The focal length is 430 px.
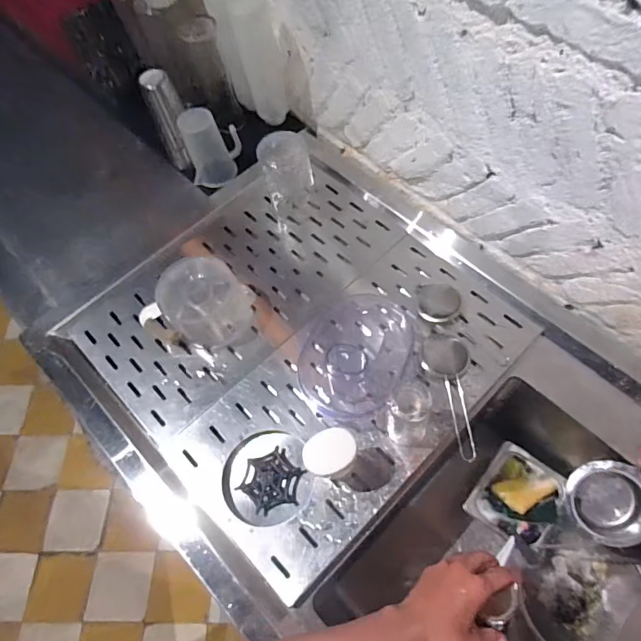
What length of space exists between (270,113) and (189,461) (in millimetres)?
777

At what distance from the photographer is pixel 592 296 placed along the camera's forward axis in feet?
2.401

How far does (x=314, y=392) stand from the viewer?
71.7 cm

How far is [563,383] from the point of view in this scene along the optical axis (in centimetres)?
68.7

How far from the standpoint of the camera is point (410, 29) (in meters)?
0.689

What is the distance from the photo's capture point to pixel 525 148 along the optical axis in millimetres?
659

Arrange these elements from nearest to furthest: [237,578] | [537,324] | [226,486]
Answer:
[237,578] < [226,486] < [537,324]

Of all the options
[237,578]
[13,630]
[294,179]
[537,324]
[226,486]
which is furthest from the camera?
[13,630]

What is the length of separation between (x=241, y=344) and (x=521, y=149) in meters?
0.563

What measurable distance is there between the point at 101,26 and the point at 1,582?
5.215ft

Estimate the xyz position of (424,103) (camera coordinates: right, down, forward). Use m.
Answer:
(0.182, -0.372, 0.763)

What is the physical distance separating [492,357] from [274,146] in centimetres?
53.9

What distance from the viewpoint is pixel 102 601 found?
1.330 metres

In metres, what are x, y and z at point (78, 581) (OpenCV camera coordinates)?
(-0.783, 0.854, 1.396)

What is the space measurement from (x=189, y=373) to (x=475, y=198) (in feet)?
2.022

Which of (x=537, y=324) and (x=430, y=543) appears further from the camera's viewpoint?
(x=430, y=543)

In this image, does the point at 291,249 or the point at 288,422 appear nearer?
the point at 288,422

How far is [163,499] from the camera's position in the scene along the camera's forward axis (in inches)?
26.33

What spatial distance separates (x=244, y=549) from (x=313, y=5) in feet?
3.053

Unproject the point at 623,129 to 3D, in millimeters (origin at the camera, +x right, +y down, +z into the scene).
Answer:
(379, -237, 527)

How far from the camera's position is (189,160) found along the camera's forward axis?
0.992m

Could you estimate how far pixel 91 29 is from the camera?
1.066m

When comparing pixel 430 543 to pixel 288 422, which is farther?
pixel 430 543
